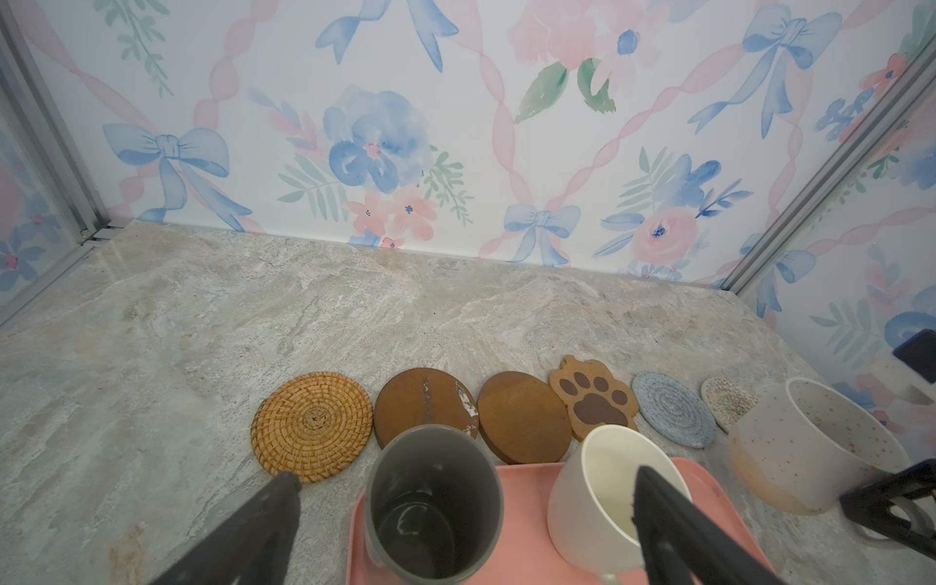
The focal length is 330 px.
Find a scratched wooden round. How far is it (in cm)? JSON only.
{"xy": [424, 397], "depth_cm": 35.7}
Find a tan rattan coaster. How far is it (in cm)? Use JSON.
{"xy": [310, 429], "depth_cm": 31.3}
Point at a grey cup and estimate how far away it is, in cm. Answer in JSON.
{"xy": [434, 498], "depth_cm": 27.6}
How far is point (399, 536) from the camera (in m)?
0.267
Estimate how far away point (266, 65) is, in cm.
41.0
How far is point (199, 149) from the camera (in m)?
0.456
